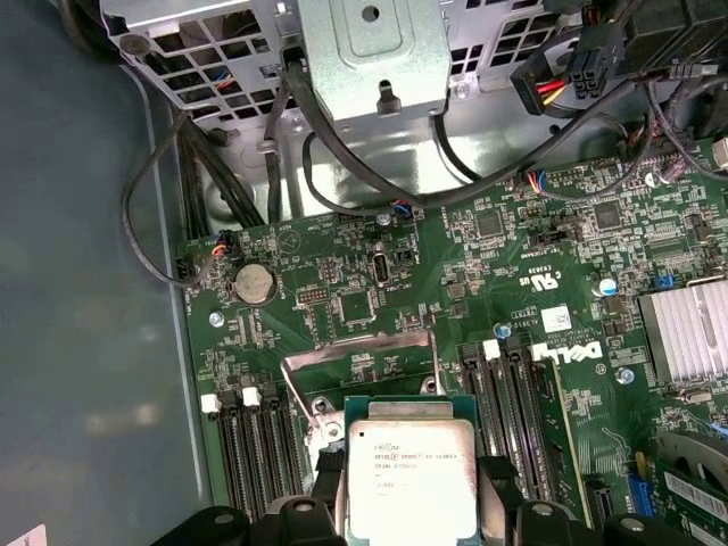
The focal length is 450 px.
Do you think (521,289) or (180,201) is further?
(180,201)

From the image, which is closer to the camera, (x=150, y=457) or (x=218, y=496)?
(x=150, y=457)

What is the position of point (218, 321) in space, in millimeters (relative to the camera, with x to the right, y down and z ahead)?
(-75, 22, 233)

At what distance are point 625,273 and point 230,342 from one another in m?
0.201

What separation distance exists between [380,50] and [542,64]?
0.268ft

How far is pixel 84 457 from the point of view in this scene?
149mm

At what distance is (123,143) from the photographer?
21.0 cm

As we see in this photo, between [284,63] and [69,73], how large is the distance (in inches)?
3.44

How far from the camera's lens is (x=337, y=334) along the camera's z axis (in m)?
0.229

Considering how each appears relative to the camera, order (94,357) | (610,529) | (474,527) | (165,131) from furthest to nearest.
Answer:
(165,131), (94,357), (474,527), (610,529)

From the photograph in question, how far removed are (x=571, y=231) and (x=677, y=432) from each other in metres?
0.100

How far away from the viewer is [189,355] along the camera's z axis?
0.233 meters

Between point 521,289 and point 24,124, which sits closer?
point 24,124

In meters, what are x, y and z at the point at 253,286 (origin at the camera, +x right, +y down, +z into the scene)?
(-0.056, 0.003, 0.228)

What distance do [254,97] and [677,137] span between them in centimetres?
21.0

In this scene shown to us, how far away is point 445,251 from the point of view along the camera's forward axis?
0.228m

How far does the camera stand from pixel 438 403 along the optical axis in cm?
15.9

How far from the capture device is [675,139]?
0.214 meters

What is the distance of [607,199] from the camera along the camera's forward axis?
8.84 inches

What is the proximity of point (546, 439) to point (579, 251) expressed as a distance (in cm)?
9.3

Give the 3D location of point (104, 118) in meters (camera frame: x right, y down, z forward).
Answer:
(-0.116, -0.071, 0.198)

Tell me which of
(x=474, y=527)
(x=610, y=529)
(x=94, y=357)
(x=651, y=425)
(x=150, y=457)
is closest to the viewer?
(x=610, y=529)

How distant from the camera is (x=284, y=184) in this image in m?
0.253
